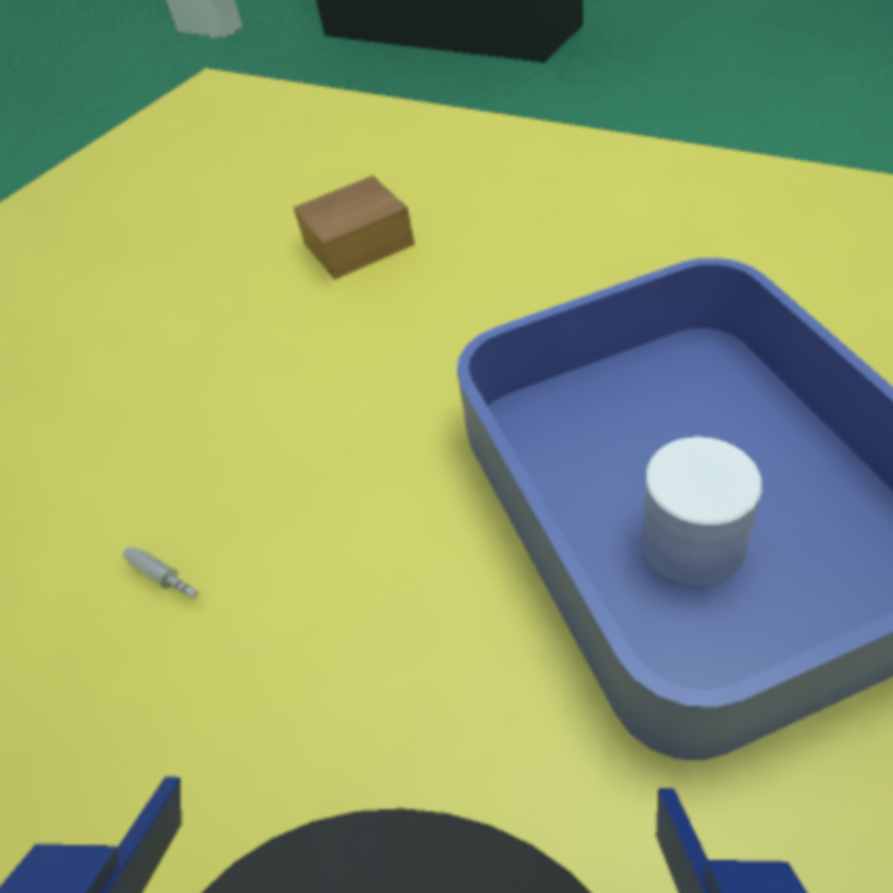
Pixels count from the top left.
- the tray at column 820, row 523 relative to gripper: right by 13cm, up by 3cm, forward by 12cm
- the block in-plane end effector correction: left by 4cm, up by 15cm
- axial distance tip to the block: 26cm
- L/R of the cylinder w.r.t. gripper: right
